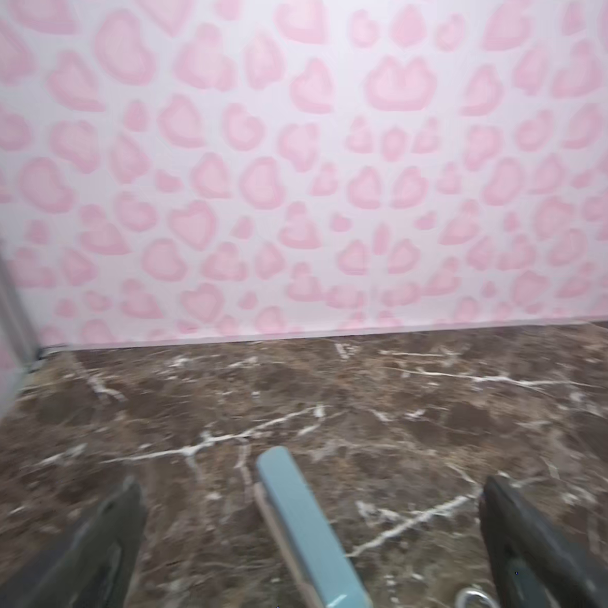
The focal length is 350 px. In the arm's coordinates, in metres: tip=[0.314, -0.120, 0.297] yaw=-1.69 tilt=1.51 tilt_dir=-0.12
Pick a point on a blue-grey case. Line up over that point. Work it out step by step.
Blue-grey case: at (297, 529)
Going straight down, the gripper lands: below the picture
Gap right in the picture ~ 0.002 m
Gap up in the picture ~ 0.114 m
Picture right, in the arm's axes = (cos(yaw), sin(yaw)) = (cos(-1.69), sin(-1.69)) = (-0.119, -0.993)
Picture up, in the arm's axes = (-sin(yaw), cos(yaw)) = (0.993, -0.119)
Move = gap right * picture right + gap up * picture up = 0.002 * (-0.119, -0.993) + 0.114 * (0.993, -0.119) = (0.113, -0.016) m
Target = tip + move = (0.314, -0.120) + (0.113, -0.016) = (0.427, -0.136) m
Length of the move = sqrt(0.113**2 + (-0.016)**2) = 0.114 m
Lined up already (within 0.02 m)? 0.114 >= 0.02, so no
